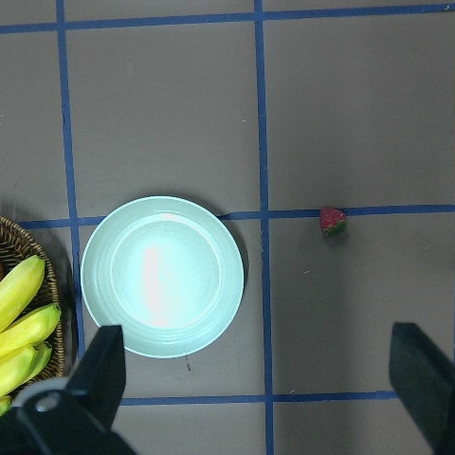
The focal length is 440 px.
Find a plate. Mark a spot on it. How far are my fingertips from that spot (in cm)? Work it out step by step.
Where the fingertips would meet: pixel (256, 333), depth ≈ 15.9 cm
Plate: pixel (163, 274), depth ≈ 55.1 cm
Forward = object depth − fingertip depth = 55.1 − 15.9 = 39.2 cm
Right of the fingertips ≈ -8.8 cm
Down from the fingertips ≈ 2.2 cm
Straight-line distance = √(forward² + right² + down²) = √(39.2² + (-8.8)² + 2.2²) = 40.2 cm
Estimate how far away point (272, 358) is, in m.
0.565
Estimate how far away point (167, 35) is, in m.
0.529
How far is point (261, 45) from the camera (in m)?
0.528
